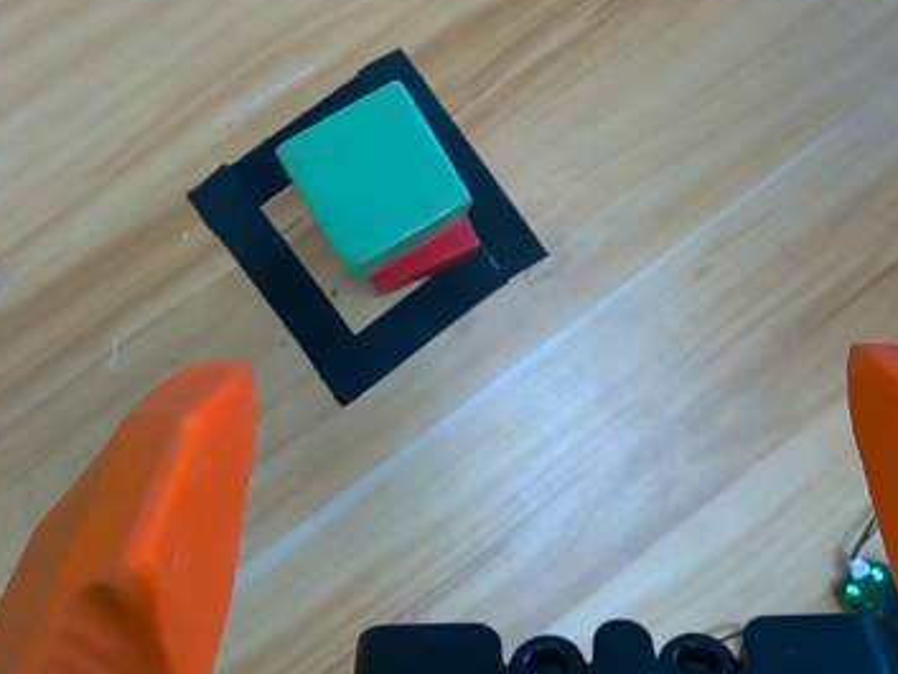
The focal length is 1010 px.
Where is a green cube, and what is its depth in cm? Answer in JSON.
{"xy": [380, 186], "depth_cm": 31.7}
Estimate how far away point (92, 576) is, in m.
0.09
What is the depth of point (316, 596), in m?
0.39
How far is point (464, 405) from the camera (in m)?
0.40
